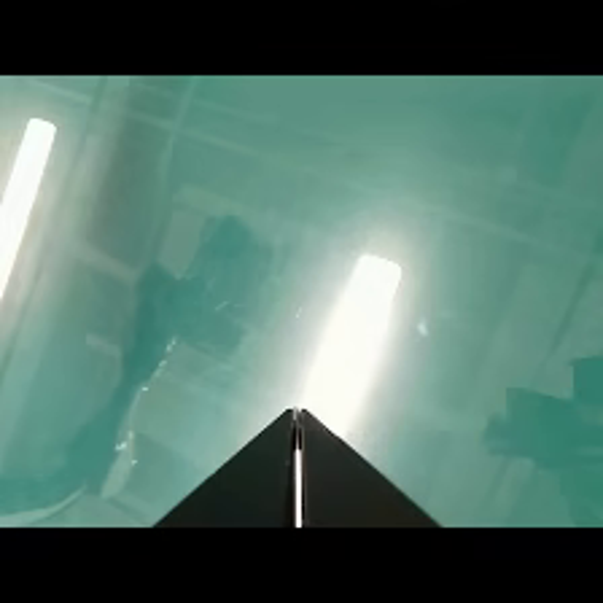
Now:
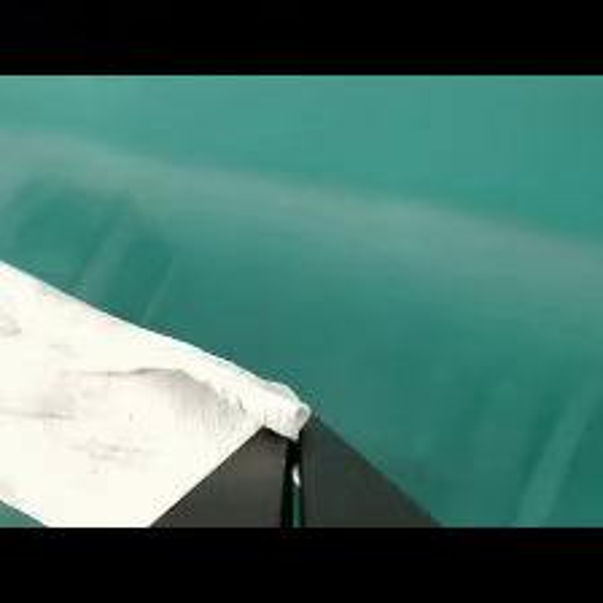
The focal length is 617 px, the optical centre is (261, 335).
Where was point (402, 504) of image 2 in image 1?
on the gripper
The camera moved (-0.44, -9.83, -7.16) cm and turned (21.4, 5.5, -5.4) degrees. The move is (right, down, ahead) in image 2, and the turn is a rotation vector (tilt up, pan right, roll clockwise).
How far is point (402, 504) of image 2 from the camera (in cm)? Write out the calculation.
Match in image 1: it moves with the camera, so can't triangulate
Depth by eye ~ 11.2 cm
